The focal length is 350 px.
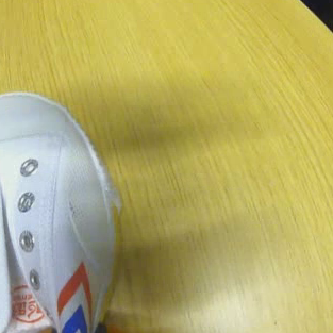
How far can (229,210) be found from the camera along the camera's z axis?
191 mm

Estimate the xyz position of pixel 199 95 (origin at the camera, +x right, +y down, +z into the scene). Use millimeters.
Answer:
(24, -54, 230)

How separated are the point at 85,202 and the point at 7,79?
0.536ft

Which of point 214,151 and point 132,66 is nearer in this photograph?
point 214,151

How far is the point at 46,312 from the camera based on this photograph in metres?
0.122

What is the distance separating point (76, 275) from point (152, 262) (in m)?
0.060

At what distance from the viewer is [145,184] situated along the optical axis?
0.649 ft

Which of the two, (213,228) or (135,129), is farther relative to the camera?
(135,129)

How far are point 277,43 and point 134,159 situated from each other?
166 millimetres

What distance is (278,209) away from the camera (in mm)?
193

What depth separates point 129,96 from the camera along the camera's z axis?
0.230 meters

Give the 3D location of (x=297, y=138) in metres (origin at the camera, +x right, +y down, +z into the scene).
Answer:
(0.086, -0.021, 0.216)

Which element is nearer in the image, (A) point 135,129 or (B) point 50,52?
(A) point 135,129

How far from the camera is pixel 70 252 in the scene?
0.126 m

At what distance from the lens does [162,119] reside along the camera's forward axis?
0.220 metres

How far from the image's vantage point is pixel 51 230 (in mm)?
128

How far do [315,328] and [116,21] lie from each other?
28.8 centimetres
